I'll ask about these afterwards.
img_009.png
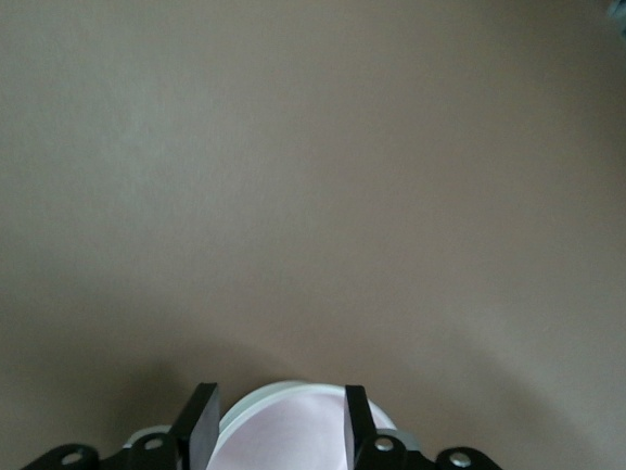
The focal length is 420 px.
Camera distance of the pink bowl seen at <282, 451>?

0.247 metres

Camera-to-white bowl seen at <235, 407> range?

0.236 metres

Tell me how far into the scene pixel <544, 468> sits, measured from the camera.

0.323 metres

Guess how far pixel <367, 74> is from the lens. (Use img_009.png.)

0.278 metres

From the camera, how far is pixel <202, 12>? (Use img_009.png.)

0.245 metres

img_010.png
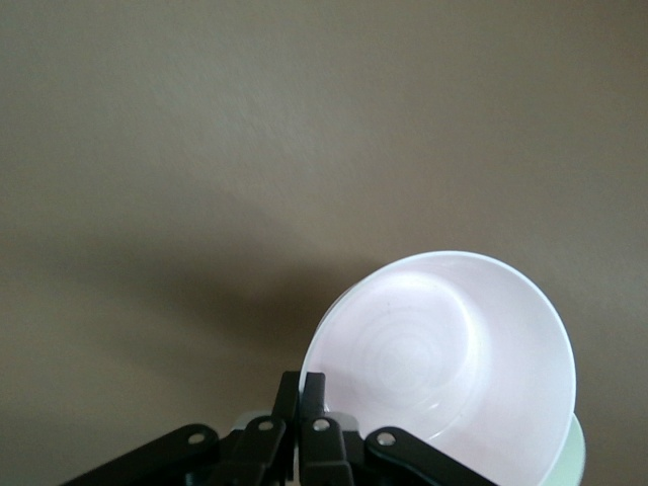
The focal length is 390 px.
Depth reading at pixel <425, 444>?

0.107 metres

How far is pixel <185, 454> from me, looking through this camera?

0.102 metres

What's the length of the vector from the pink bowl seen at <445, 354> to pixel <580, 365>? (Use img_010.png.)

0.181 metres

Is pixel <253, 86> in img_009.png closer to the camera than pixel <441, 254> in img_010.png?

no

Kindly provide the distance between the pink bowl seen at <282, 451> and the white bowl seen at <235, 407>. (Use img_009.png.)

0.042 metres

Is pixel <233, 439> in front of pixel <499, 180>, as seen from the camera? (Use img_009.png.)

yes

